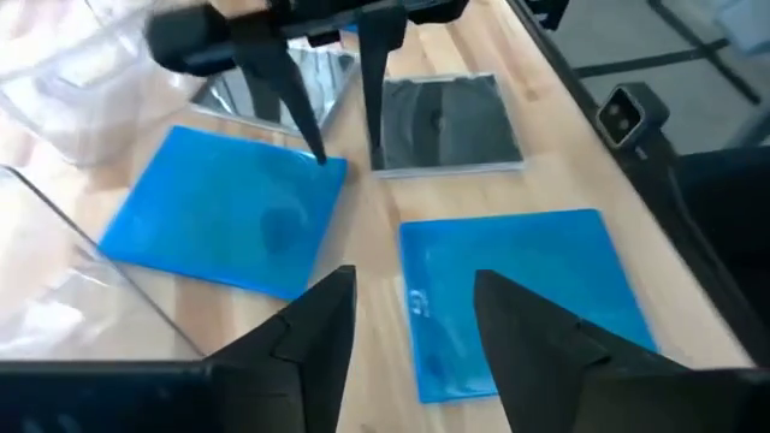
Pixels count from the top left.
Before I do anything, I need to know how wide the tilted blue case is. -> 17.8 cm
